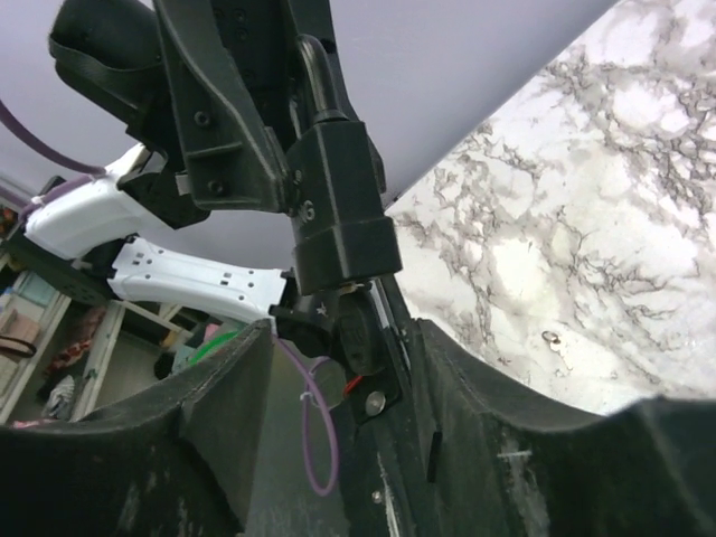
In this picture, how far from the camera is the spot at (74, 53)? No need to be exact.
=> 23 centimeters or so.
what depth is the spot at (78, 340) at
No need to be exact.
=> Roughly 255 centimeters from the viewpoint.
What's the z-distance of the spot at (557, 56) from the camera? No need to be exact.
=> I'd say 63 centimeters.
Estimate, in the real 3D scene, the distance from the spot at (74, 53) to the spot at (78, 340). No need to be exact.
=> Roughly 281 centimeters.
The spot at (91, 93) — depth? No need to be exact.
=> The camera is 26 centimeters from the spot at (91, 93).
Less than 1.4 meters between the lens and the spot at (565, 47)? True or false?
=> True.
